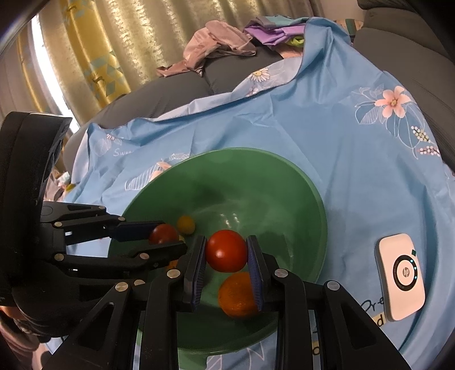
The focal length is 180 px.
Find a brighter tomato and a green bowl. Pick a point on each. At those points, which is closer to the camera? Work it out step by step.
Brighter tomato: pixel (226, 252), depth: about 10.3 cm
Green bowl: pixel (250, 191), depth: about 21.4 cm
Depths: 10.3 < 21.4
Closer to the camera: brighter tomato
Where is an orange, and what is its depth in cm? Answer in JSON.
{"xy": [236, 299], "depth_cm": 12.1}
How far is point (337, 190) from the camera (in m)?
0.21
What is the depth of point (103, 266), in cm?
8.0
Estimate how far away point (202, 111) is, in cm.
51.0
